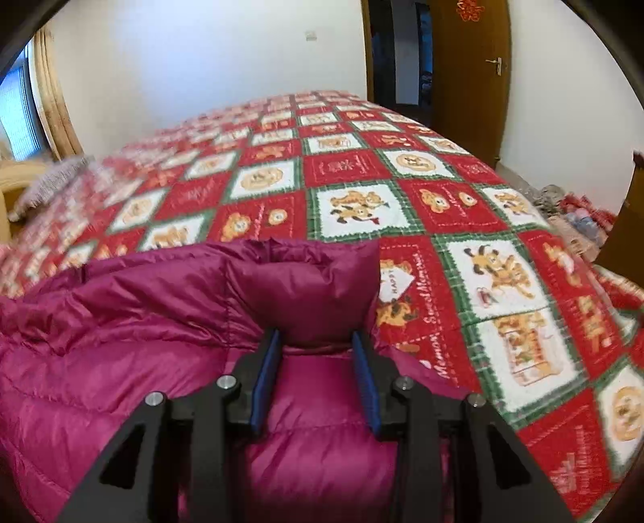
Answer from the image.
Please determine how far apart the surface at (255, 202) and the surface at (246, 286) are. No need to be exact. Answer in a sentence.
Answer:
Between the surface at (255, 202) and the surface at (246, 286), the distance is 16 centimetres.
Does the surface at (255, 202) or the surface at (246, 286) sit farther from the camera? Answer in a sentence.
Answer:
Comparing the surface at (246, 286) and the surface at (255, 202), the more distant object is the surface at (255, 202).
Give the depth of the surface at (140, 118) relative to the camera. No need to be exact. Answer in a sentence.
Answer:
The depth of the surface at (140, 118) is 134 centimetres.
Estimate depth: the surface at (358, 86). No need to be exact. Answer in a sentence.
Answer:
The picture puts the surface at (358, 86) at a depth of 160 centimetres.
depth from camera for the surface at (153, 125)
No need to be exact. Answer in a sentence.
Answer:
The distance between the lens and the surface at (153, 125) is 143 centimetres.
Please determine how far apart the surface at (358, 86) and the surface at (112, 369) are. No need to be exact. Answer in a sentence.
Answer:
Measured in 3D, the distance from the surface at (358, 86) to the surface at (112, 369) is 225 centimetres.
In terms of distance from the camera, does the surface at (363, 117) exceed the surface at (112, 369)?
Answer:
Yes
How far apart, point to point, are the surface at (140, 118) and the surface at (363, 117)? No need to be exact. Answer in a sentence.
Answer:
The estimated distance from the surface at (363, 117) to the surface at (140, 118) is 201 centimetres.
